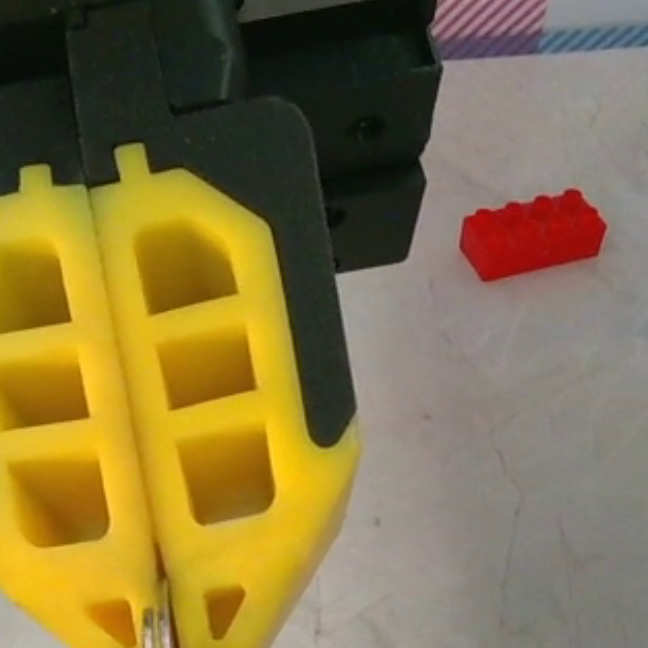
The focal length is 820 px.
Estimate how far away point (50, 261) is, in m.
0.091
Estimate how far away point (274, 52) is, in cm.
11.9
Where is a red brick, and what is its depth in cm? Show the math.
Pixel: (533, 237)
Endpoints: (460, 251), (603, 218)
Span in pixels = √((603 - 460)² + (251 - 218)²) = 147 px
Actual span ≈ 7.1 cm
Depth = focal length · actual span / span in pixels = 820 · 7.1 / 147 = 39.6 cm
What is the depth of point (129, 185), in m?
0.090
